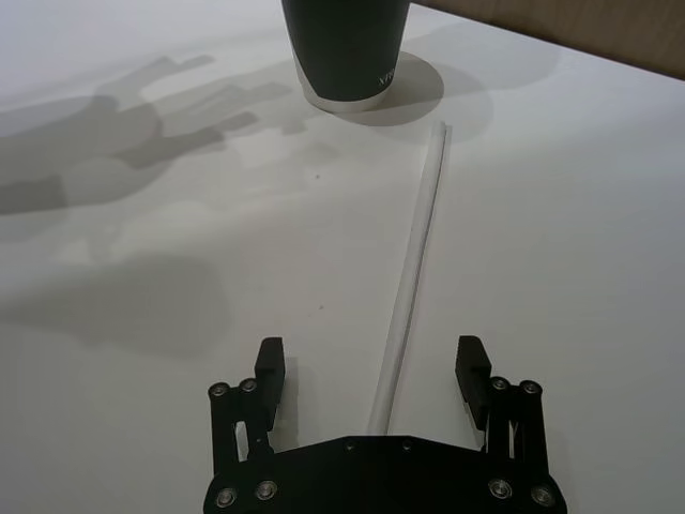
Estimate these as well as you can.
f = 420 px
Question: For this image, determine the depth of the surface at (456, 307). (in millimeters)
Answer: 203

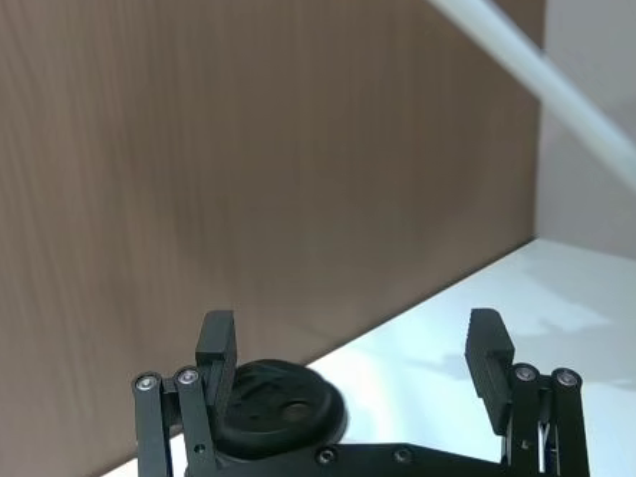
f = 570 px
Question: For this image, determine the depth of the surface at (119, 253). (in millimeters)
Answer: 417

